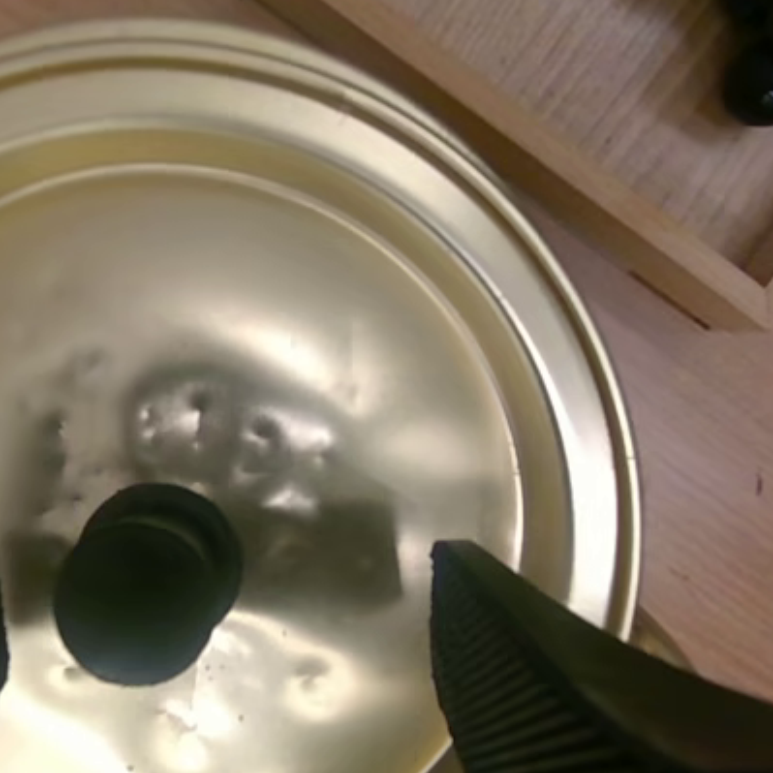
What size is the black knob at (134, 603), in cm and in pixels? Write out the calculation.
True size ≈ 3.1 cm
Opposite edges: (90, 671), (202, 499)
Size in the image = √((202 − 90)² + (671 − 499)²) = 205 px
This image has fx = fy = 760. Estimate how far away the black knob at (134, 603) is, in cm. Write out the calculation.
Distance from the camera = focal length × true size ÷ size in the image = 760 × 3.1 ÷ 205 = 11.5 cm
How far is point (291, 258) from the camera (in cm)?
13.3
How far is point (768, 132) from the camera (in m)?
0.197
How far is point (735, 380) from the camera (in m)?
0.214
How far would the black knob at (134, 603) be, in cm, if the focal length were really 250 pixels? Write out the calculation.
Distance from the camera = focal length × true size ÷ size in the image = 250 × 3.1 ÷ 205 = 3.8 cm
